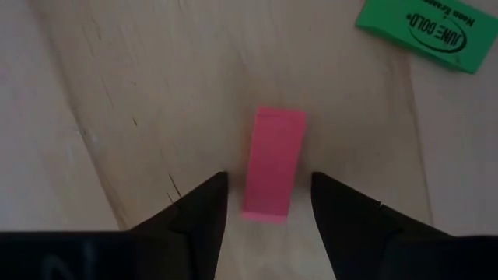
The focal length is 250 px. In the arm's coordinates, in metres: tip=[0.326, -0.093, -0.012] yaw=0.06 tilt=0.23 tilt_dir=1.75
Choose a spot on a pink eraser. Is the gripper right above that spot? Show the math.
Pink eraser: pixel (272, 164)
Where the gripper would land: (273, 186)
Error right in the image ≈ -0.001 m
Error up in the image ≈ 0.011 m
Image right, in the arm's axes = (cos(yaw), sin(yaw)) = (cos(0.06), sin(0.06)) = (0.998, 0.060)
Image up, in the arm's axes = (-sin(yaw), cos(yaw)) = (-0.060, 0.998)
Move = error right × image right + error up × image up = -0.001 × (0.998, 0.060) + 0.011 × (-0.060, 0.998) = (-0.002, 0.011) m
New position = tip + move = (0.326, -0.093) + (-0.002, 0.011) = (0.324, -0.082) m
Length of the move = √((-0.002)² + 0.011²) = 0.011 m
Lined up (within 0.02 m)? 0.011 < 0.02, so yes
